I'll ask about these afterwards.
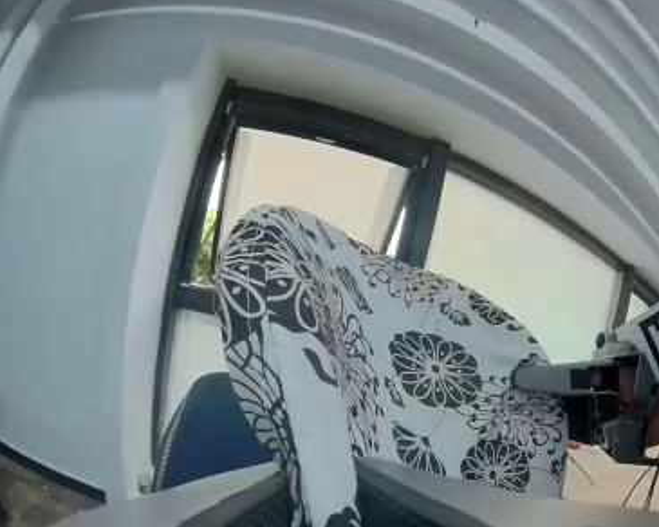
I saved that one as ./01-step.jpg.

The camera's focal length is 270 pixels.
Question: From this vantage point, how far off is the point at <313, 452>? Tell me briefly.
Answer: Somewhere near 3.1 inches.

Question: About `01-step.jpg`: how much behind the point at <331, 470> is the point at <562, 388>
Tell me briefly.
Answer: Close to 4.7 inches.

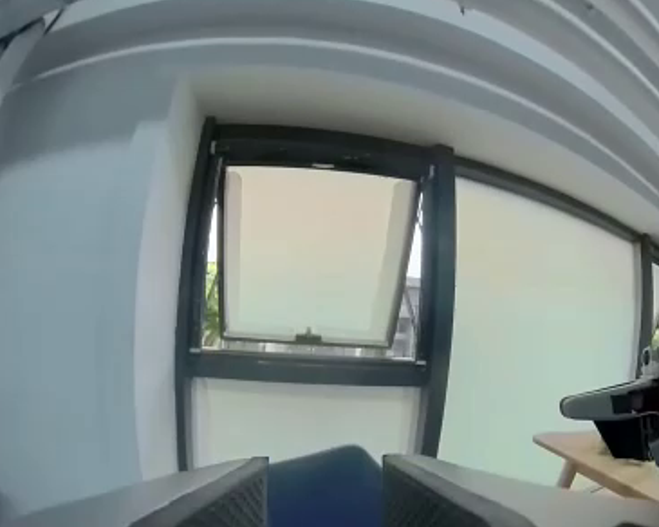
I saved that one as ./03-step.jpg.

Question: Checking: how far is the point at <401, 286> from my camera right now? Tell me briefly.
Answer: 45.6 inches, roughly.

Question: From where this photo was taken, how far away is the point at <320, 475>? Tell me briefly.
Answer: Its depth is about 14.6 inches.

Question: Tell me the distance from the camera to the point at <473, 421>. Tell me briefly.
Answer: The depth is 36.7 inches.

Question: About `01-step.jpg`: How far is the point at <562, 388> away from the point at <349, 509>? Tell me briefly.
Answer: 9.9 inches or so.

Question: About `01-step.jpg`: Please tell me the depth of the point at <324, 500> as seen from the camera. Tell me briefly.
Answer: Maybe 2.8 inches.

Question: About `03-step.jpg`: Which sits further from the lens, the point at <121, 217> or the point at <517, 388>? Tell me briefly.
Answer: It would be the point at <517, 388>.

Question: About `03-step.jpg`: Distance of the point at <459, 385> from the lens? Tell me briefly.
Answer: About 37.4 inches from the camera.

